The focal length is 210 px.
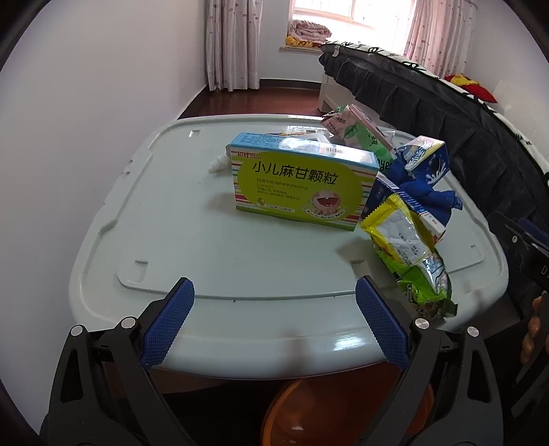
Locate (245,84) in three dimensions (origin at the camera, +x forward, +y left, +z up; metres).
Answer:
(1.629, 0.284, 1.284)

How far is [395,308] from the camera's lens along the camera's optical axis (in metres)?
0.07

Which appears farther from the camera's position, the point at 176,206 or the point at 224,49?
the point at 224,49

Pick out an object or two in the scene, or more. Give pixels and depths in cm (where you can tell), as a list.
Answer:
- orange bin (329,412)
- crumpled green-yellow snack wrapper (411,260): 15.1 cm
- green-yellow medicine box (298,190): 20.4 cm
- pale grey plastic lid (192,240): 21.0 cm
- blue Oreo box (425,161): 21.7 cm

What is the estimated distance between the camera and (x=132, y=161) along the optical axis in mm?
293

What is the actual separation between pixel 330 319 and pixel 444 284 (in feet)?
0.34

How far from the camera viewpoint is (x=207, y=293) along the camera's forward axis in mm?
173

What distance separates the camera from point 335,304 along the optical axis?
0.572 ft

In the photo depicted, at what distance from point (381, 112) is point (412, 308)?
0.67 m

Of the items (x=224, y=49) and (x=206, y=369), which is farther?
(x=224, y=49)

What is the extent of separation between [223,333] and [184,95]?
144.9 centimetres

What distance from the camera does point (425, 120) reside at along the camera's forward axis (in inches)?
16.66

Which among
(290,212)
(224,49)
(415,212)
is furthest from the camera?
(224,49)

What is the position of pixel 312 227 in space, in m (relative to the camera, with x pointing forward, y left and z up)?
(0.231, -0.040, -0.005)

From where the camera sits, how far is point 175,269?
18.5cm

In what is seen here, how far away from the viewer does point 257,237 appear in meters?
0.22

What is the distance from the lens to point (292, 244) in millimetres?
215

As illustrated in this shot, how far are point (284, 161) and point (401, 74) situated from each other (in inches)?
26.40
